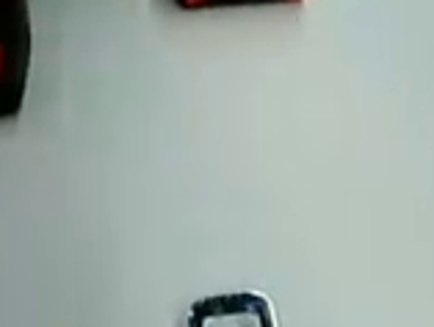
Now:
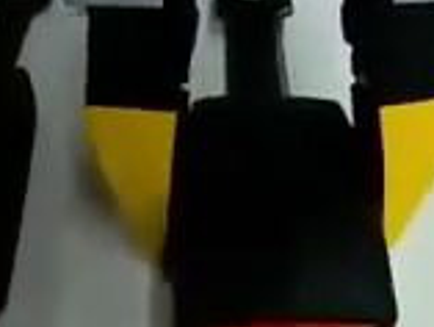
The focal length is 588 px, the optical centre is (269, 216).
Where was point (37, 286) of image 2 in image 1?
out of view
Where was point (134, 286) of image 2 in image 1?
out of view
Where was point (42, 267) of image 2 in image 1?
out of view
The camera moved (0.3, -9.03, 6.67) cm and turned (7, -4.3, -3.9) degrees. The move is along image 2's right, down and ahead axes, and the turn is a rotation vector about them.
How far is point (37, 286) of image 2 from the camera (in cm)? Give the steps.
Same point in image 1: out of view, so can't triangulate
Depth: about 15.6 cm
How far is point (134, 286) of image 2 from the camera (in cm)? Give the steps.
Same point in image 1: out of view, so can't triangulate
Depth: about 15.9 cm
